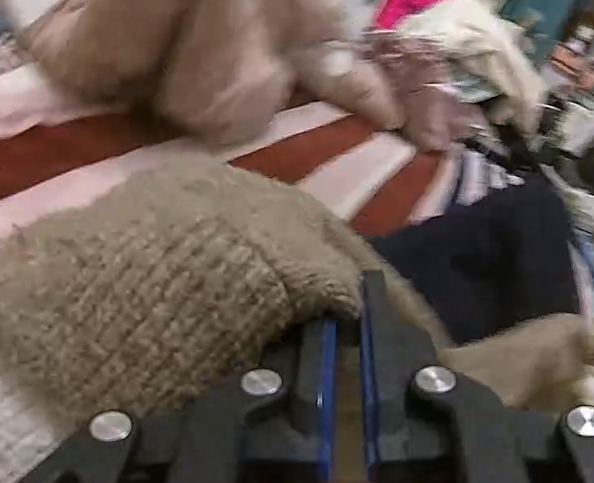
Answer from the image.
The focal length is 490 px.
Tell me the distance between the camera and pixel (270,378). Measure in centimeters. 8.4
camera to pixel (579,99) distance pls
Measure in centimeters. 220.8
what is distance of pixel (406,233) to the camera
Measure in centimeters. 51.8
